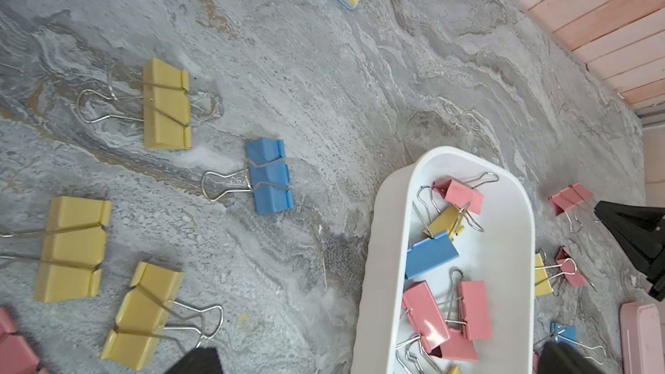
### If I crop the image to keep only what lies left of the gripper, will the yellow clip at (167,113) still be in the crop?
Yes.

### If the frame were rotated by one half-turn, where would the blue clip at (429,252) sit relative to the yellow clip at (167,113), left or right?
Left.

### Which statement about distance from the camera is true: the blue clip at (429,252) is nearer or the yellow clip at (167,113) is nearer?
The yellow clip is nearer.

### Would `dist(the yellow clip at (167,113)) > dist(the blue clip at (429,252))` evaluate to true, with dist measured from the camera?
No.

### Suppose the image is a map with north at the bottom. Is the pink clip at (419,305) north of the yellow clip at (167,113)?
Yes.

